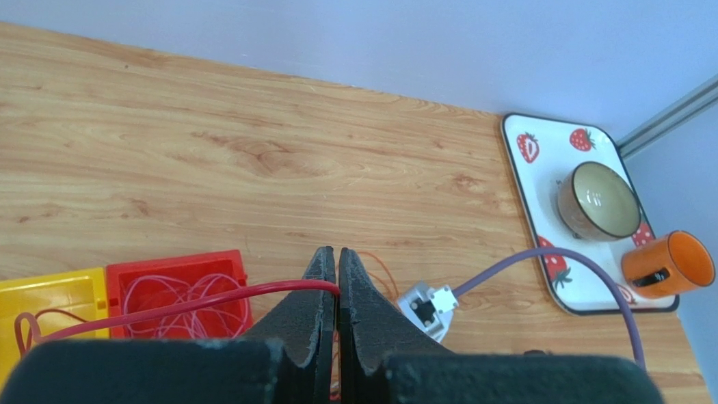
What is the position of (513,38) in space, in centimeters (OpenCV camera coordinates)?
(22.0, -23.3, 64.4)

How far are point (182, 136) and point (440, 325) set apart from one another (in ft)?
1.28

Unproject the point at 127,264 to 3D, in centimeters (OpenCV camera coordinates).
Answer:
(-20.8, 5.6, 38.7)

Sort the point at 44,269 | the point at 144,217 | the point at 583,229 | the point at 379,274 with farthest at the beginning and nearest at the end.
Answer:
the point at 583,229, the point at 379,274, the point at 144,217, the point at 44,269

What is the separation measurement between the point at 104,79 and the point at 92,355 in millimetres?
623

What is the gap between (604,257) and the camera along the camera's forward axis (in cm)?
72.5

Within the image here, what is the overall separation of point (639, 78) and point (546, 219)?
28.8 centimetres

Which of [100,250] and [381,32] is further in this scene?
[381,32]

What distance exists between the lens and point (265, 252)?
52.5 centimetres

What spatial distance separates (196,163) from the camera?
0.55 m

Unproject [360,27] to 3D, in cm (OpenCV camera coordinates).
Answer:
(0.2, -23.4, 59.8)

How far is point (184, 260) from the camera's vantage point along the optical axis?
16.11 inches

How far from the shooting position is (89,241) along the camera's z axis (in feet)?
1.50

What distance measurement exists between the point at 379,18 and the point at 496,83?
0.797 ft

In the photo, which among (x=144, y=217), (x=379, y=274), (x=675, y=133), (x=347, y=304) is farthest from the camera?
(x=675, y=133)

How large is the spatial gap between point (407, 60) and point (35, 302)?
54.7 cm

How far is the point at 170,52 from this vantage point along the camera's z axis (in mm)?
604

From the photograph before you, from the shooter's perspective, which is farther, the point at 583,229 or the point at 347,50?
the point at 583,229

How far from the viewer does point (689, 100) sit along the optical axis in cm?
79.8

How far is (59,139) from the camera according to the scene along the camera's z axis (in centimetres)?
49.5

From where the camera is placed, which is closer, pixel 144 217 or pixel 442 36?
pixel 144 217

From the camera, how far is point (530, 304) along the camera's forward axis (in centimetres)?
63.3

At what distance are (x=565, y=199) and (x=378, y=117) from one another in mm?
314
